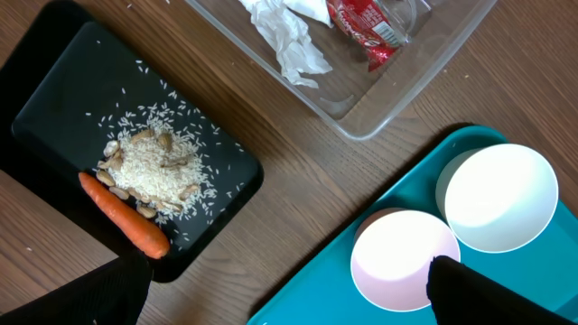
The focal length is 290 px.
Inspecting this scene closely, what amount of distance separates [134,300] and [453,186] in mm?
339

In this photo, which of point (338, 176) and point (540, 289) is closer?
point (338, 176)

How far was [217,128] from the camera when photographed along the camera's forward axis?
331 millimetres

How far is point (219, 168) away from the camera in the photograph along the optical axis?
342 mm

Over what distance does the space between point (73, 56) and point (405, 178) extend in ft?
1.289

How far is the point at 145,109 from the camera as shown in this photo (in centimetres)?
32.6

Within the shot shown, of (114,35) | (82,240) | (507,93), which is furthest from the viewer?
(82,240)

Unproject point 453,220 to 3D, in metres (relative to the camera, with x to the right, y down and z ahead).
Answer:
(0.190, 0.067, 0.339)

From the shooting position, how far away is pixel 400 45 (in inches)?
11.73

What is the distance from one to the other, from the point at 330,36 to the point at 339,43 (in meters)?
0.012

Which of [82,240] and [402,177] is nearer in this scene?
[402,177]

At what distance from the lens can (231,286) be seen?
37.4cm

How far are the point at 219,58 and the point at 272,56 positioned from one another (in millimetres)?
59

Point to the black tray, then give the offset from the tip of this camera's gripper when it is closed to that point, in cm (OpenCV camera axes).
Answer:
(54, 99), offset (-26.2, -10.4, 22.8)

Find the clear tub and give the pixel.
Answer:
(362, 117)

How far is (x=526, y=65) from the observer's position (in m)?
0.328

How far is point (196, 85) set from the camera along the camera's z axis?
0.326 meters

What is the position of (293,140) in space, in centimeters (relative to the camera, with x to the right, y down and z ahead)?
(0.3, -2.6, 34.0)

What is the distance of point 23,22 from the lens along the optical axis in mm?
311
